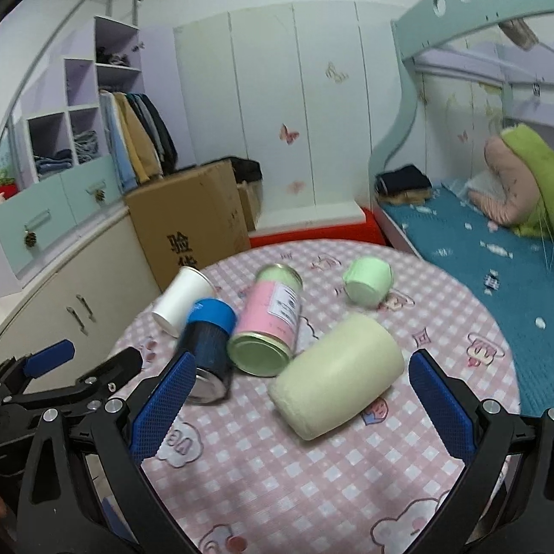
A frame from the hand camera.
Would moving the small green cup seen at x=367, y=281 leftward in the camera view bring it horizontally closer to the blue-black can seen at x=206, y=349?
Yes
With x increasing rightward, is the step dx from the image centre to the white paper cup seen at x=180, y=300 positive?
No
Compared with the small green cup seen at x=367, y=281, does the cream cup seen at x=338, y=376 need the focus ring turned more toward infinity?
No
Sweeping your eyes left to right across the picture, which one do you see second, the cream cup seen at x=338, y=376 or the white paper cup seen at x=180, y=300?
The cream cup
A mislabeled point sits on the small green cup seen at x=367, y=281 although it was supposed to mark the pink-green can seen at x=269, y=326. Is the mistake an offset to the right or left?
Right
